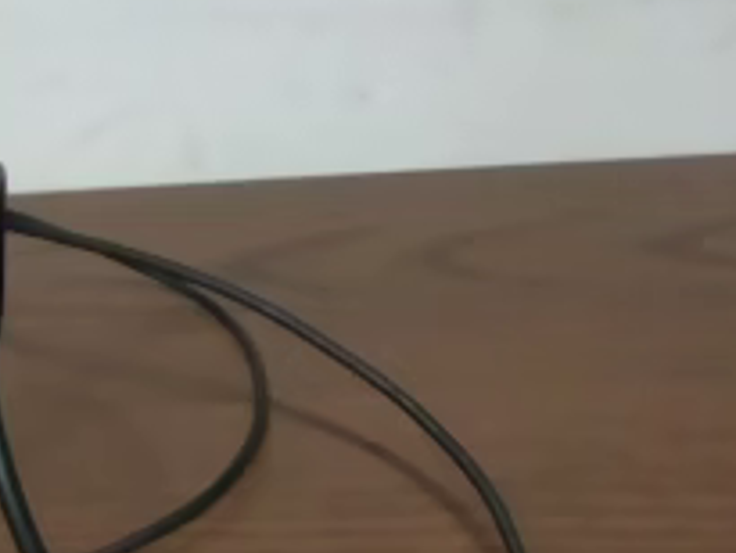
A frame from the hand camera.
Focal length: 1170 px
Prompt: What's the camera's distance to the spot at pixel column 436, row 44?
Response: approx. 59.5 centimetres

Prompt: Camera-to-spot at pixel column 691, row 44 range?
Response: approx. 60.3 centimetres

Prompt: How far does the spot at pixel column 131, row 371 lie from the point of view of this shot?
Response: approx. 46.0 centimetres

